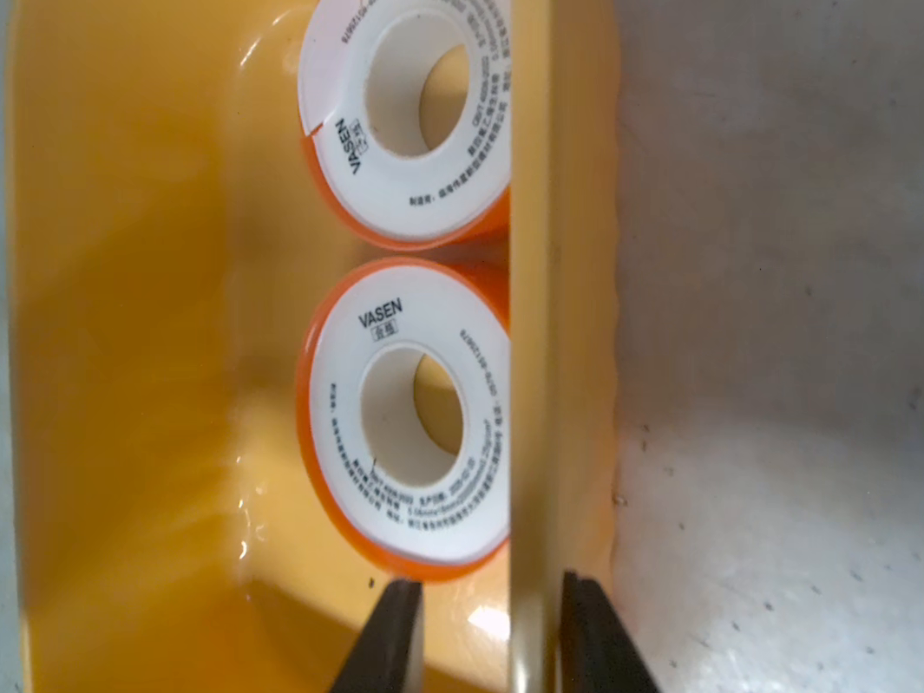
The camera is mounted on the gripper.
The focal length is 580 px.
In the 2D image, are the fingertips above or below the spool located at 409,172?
The fingertips appear below the spool located at 409,172 in the 2D image.
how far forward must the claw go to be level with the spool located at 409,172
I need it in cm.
The forward offset of the spool located at 409,172 from the gripper's fingertips along the gripper's pointing direction is 6.7 cm.
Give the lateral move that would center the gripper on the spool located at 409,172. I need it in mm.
To line the gripper up with the spool located at 409,172, it needs to move 14 mm left.
